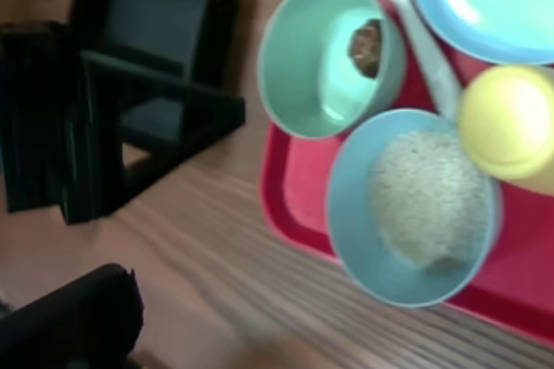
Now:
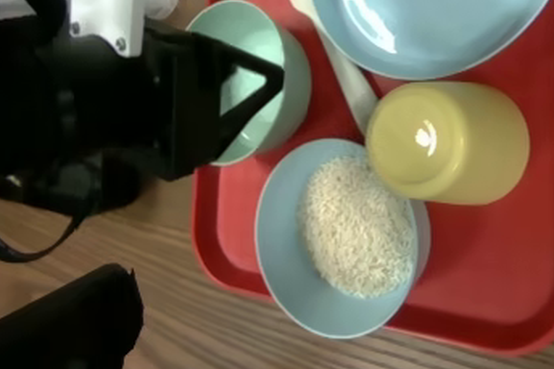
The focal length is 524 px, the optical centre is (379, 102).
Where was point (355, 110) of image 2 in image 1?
[437, 87]
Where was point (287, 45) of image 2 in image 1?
[383, 18]
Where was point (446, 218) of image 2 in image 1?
[522, 205]
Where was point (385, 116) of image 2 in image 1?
[480, 94]
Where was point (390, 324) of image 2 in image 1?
[450, 301]
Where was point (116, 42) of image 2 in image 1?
moved
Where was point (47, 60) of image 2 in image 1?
moved
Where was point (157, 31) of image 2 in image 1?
moved
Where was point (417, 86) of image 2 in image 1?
[516, 68]
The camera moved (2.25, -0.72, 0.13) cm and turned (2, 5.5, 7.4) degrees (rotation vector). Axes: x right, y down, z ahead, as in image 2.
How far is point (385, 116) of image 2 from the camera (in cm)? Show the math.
In image 1: (480, 94)
Lens distortion: small
Corrected for the turn = (480, 94) rotated by (-2, -5.5, -7.4) degrees = (428, 103)
Shift in x = 428 - 385 = 43 px
Pixels from centre = 428 - 379 = 49 px
Depth = (focal length * move right - pixels from centre * move ahead) / shift = (524 * 2.25 - 49 * 0.13) / 43 = (1179 - 6.37) / 43 = 1172.63 / 43 = 27.3 cm
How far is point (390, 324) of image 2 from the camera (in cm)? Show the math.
In image 1: (450, 301)
Lens distortion: small
Corrected for the turn = (450, 301) rotated by (-2, -5.5, -7.4) degrees = (426, 312)
Shift in x = 426 - 390 = 36 px
Pixels from centre = 426 - 379 = 47 px
Depth = (focal length * move right - pixels from centre * move ahead) / shift = (524 * 2.25 - 47 * 0.13) / 36 = (1179 - 6.11) / 36 = 1172.89 / 36 = 32.6 cm
